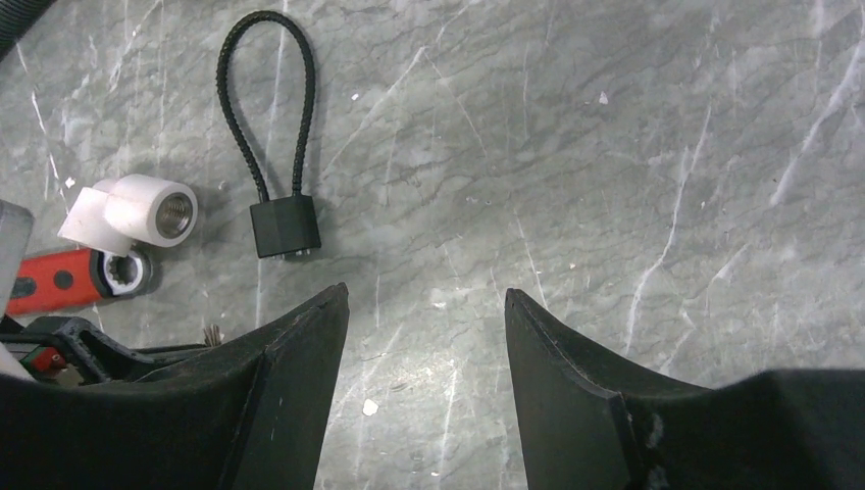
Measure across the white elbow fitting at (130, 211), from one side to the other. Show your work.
True size ≈ 4.9 cm
Edge pixels: (120, 255), (139, 175)
Size in pixels = √((139 − 120)² + (255 − 175)²) = 82 px
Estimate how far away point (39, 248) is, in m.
0.29
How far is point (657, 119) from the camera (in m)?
0.23
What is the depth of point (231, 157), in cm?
26.6
